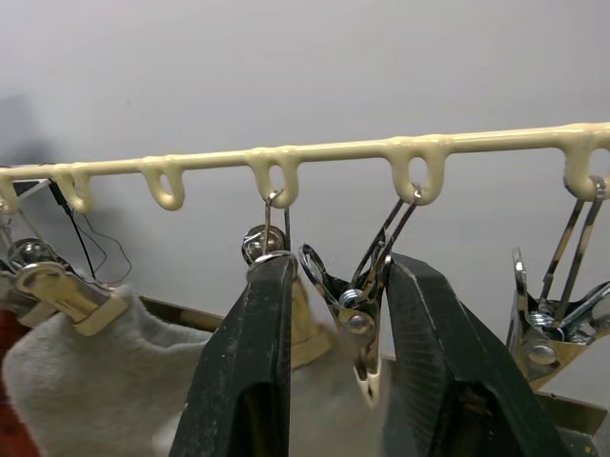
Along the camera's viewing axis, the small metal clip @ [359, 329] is 105 millimetres out.
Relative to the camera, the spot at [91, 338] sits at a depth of 147 millimetres.
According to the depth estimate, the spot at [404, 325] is 86 millimetres from the camera.
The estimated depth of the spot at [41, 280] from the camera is 139 millimetres.
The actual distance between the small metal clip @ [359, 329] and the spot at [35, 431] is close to 130 millimetres.
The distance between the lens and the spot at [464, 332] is 69 millimetres.
